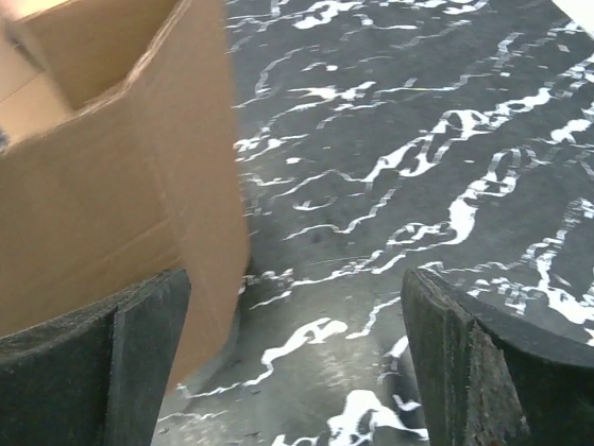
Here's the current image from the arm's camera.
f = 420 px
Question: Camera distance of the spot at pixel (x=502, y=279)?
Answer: 0.249 m

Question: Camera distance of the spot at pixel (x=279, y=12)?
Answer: 0.367 m

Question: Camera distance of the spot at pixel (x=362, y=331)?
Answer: 0.246 m

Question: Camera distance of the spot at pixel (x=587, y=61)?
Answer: 0.310 m

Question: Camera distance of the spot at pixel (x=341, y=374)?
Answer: 0.237 m

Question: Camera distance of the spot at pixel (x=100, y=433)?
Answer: 0.088 m

